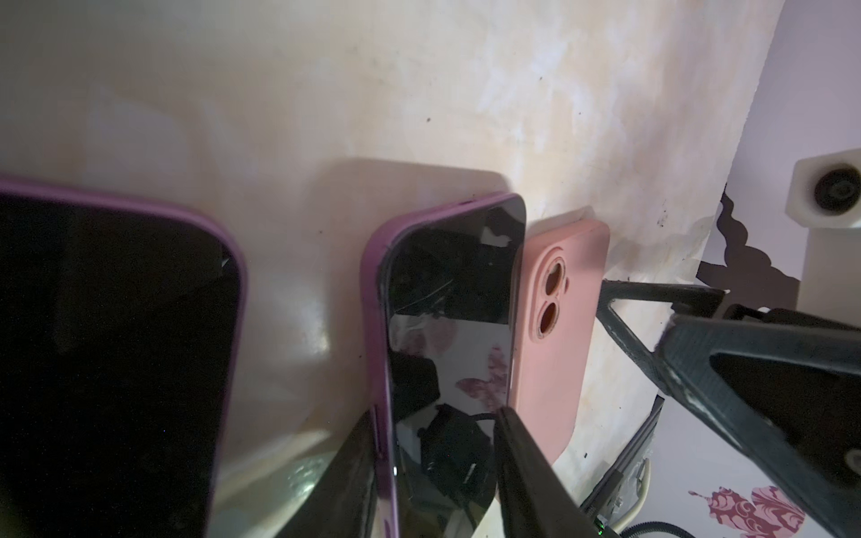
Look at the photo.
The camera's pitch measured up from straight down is 44 degrees.
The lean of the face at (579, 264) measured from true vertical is 87 degrees.
